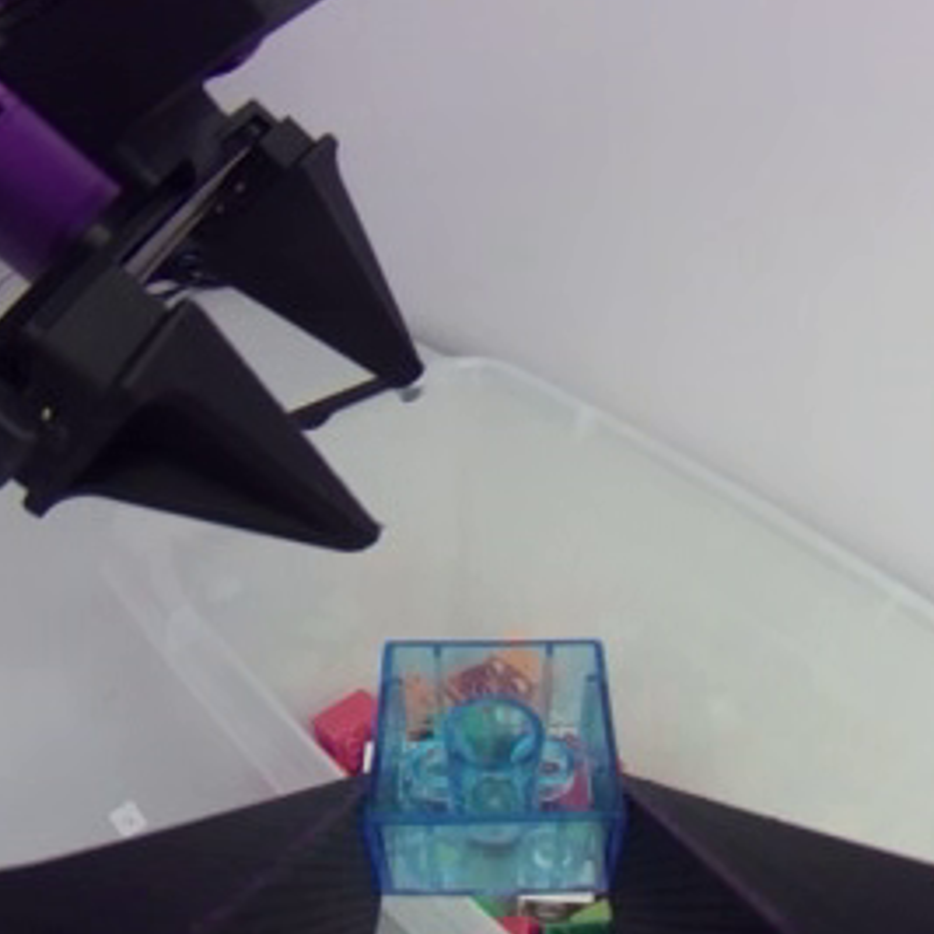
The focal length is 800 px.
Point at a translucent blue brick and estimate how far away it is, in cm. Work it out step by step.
Pixel: (494, 785)
Edge pixels: (376, 767), (617, 767)
Span in the image = 617 - 376 = 241 px
Real span ≈ 3.2 cm
Distance from the camera = focal length × real span / span in the image = 800 × 3.2 / 241 = 10.6 cm
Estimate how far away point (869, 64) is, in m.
0.367
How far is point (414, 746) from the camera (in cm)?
10.5
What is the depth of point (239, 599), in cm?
30.9
